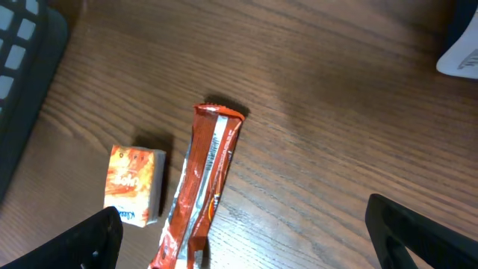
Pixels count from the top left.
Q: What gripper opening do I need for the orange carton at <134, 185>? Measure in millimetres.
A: Approximately 55 mm.
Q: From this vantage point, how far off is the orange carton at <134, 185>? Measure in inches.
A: Approximately 9.1 in.
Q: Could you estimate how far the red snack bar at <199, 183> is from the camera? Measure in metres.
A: Approximately 0.218 m.
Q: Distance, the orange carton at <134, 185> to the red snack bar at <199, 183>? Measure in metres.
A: Approximately 0.065 m.
